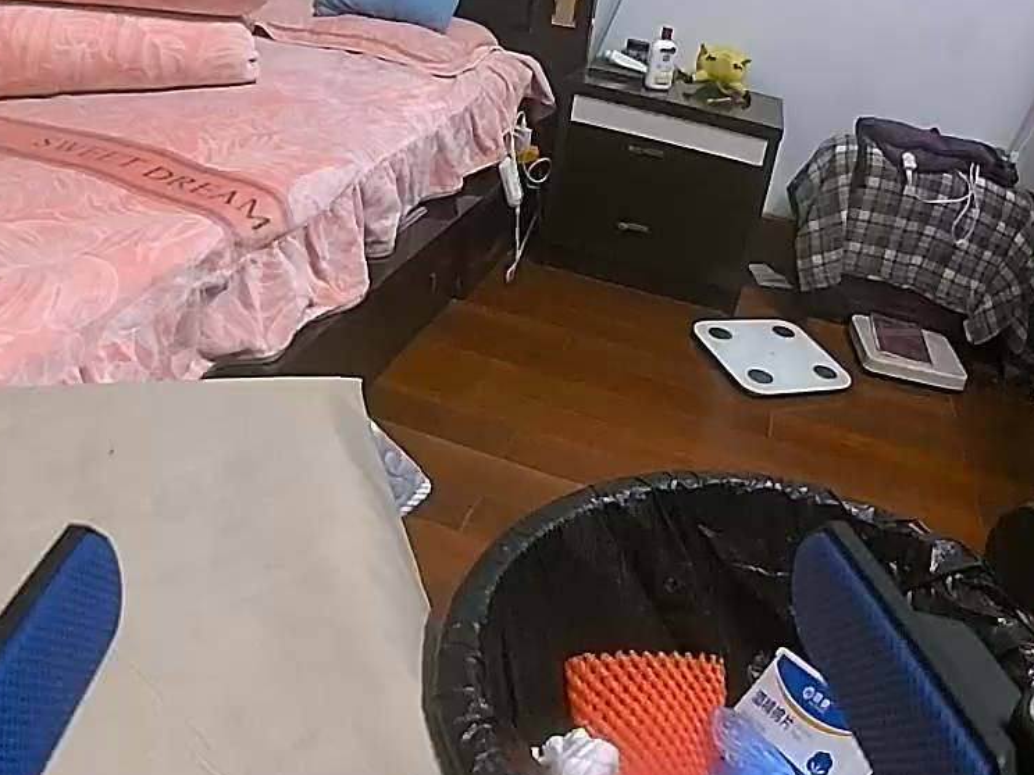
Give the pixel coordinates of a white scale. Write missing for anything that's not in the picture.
column 773, row 354

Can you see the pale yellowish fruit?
no

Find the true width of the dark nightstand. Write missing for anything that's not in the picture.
about 47.8 centimeters

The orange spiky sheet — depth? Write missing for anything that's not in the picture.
about 45.3 centimeters

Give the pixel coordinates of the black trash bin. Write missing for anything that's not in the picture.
column 537, row 590

